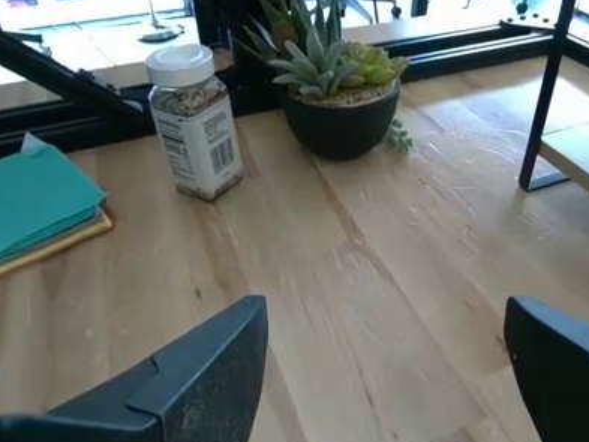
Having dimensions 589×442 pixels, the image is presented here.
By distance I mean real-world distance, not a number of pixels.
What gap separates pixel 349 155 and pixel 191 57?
149mm

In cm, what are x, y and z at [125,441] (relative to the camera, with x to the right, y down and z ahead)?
(-1.8, 2.3, 5.2)

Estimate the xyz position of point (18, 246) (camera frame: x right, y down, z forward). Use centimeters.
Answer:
(-18.4, 1.7, 34.3)

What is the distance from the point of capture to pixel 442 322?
27.8 cm

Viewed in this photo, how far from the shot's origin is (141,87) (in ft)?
1.71

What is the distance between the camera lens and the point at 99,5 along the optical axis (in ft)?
10.57

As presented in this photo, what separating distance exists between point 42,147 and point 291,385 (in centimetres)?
30.9

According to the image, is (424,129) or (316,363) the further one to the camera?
(424,129)

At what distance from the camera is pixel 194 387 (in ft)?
0.22

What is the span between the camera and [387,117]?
39.5 cm

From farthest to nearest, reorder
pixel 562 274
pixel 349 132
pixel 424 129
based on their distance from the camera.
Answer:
1. pixel 424 129
2. pixel 349 132
3. pixel 562 274

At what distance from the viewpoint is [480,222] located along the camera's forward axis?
342 mm

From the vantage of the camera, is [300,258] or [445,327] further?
[300,258]

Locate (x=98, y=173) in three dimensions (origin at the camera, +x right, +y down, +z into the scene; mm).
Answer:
(-167, -41, 434)

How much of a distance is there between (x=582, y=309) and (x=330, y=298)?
6.01 inches

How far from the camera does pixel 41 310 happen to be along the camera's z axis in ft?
1.03

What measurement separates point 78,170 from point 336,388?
0.28 m

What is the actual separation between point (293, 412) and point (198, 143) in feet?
0.65

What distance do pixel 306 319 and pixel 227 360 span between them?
21.2 centimetres

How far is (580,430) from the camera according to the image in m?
0.07

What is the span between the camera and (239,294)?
31.0cm

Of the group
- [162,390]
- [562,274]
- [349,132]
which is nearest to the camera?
[162,390]

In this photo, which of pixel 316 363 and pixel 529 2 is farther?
pixel 529 2
